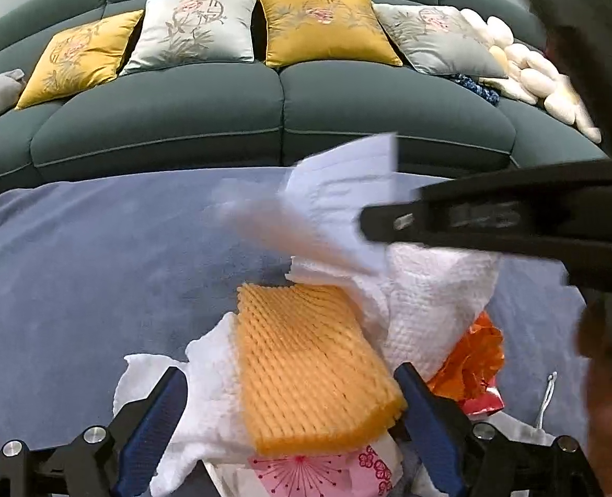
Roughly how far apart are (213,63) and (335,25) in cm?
39.8

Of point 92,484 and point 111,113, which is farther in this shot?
point 111,113

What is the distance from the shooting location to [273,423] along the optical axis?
96 mm

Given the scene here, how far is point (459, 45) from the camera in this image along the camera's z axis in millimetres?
859

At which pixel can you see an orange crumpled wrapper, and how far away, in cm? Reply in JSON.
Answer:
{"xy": [469, 359], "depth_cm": 14.7}

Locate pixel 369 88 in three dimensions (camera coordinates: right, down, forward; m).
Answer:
(0.168, -0.418, 0.753)

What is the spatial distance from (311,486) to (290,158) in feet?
2.504

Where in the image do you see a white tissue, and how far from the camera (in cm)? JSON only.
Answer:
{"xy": [203, 411], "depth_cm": 12.6}

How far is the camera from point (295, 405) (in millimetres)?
102

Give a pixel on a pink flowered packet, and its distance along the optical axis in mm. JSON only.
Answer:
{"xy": [313, 489], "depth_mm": 109}

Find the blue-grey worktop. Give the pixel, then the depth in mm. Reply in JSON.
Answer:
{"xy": [25, 307], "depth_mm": 191}

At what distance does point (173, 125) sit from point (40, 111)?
0.536 meters

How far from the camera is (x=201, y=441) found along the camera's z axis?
0.112 metres

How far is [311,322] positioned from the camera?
14.7cm

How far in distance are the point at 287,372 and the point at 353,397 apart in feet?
0.097

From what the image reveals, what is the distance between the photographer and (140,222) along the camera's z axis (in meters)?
0.271

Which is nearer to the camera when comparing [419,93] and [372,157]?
[372,157]

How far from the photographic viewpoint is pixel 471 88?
2.908ft

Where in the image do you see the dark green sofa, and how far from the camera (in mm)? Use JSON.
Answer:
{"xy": [277, 97], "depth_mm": 716}

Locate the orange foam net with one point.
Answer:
[313, 365]

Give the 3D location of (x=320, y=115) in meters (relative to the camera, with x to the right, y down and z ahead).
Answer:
(0.037, -0.317, 0.716)

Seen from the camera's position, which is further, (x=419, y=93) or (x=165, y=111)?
(x=419, y=93)

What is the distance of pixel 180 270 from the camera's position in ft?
0.769
